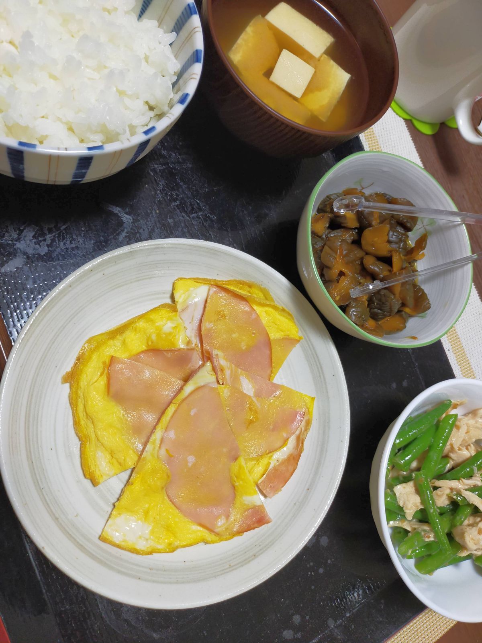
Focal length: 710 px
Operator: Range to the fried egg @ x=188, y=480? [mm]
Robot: The distance between the lens and the fried egg @ x=188, y=480 is 420 mm.
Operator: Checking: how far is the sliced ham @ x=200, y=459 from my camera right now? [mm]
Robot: The estimated depth of the sliced ham @ x=200, y=459 from the camera is 421 mm.
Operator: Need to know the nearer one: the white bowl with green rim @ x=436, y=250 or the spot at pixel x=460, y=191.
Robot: Of the white bowl with green rim @ x=436, y=250 and the spot at pixel x=460, y=191, the lower depth value goes to the white bowl with green rim @ x=436, y=250.
